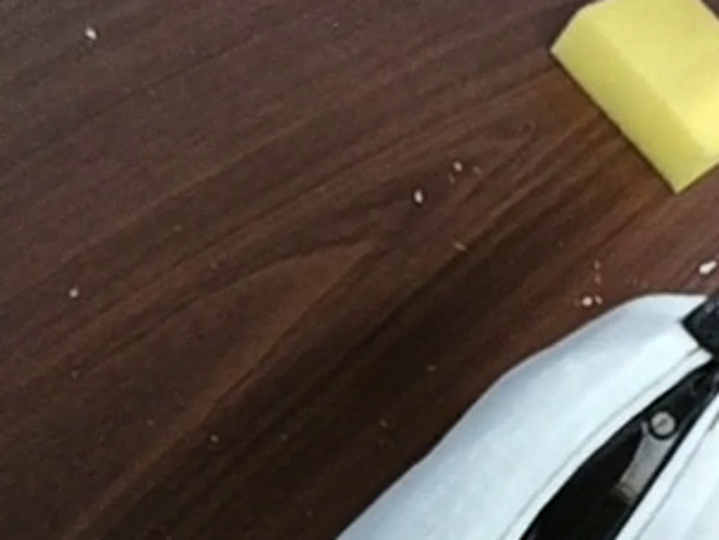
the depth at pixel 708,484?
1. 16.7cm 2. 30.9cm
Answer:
1.
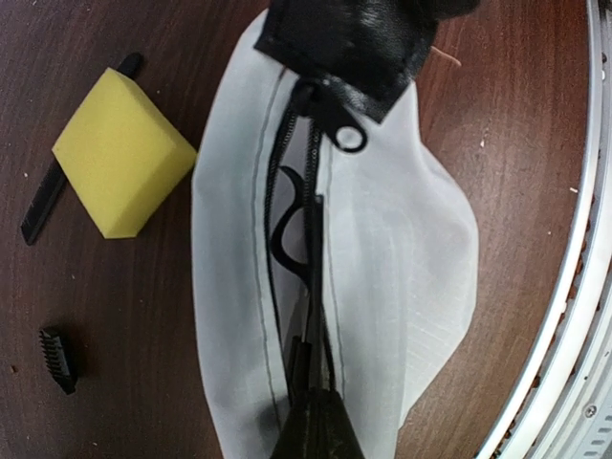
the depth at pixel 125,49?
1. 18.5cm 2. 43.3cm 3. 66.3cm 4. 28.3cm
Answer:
1.
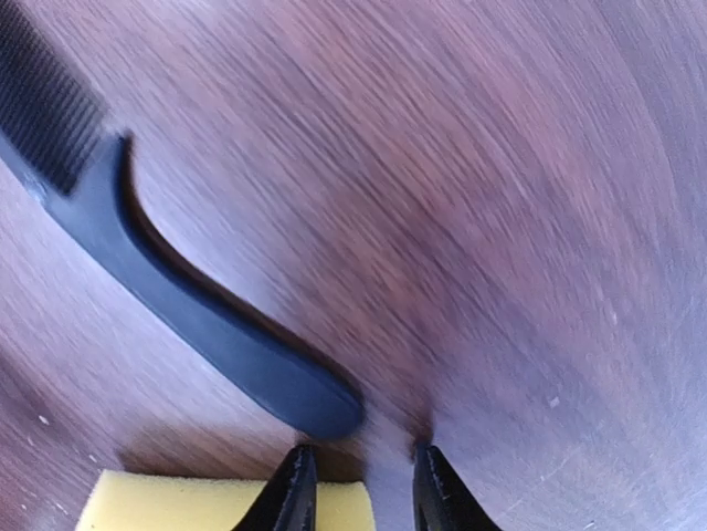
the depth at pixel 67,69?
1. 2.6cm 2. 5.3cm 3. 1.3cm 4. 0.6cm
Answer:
2.
